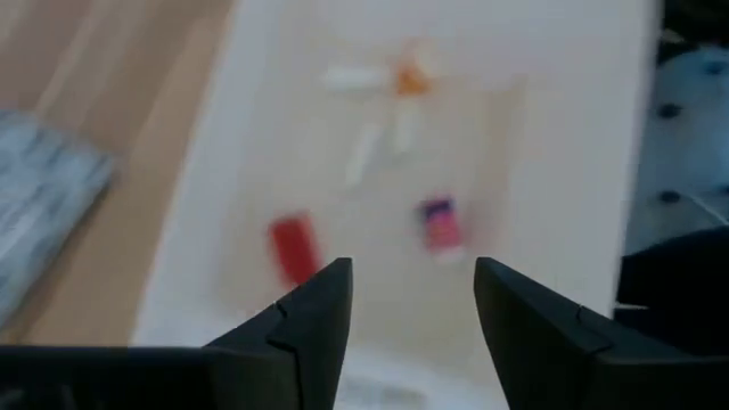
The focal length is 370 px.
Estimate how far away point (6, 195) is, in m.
0.321
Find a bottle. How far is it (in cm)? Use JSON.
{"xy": [294, 244], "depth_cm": 40.9}
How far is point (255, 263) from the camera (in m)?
0.416
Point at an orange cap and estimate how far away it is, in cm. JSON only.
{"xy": [410, 80], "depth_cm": 50.0}
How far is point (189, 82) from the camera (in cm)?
41.6
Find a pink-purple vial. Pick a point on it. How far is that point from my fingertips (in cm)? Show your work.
Where the fingertips would meet: at (402, 272), depth ≈ 11.0 cm
Pink-purple vial: at (439, 222), depth ≈ 48.0 cm
Forward = object depth - fingertip depth = 48.0 - 11.0 = 37.0 cm
Right of the fingertips ≈ 8.2 cm
Down from the fingertips ≈ -0.1 cm
Total distance = sqrt(forward^2 + right^2 + down^2) = sqrt(37.0^2 + 8.2^2 + (-0.1)^2) = 37.9 cm
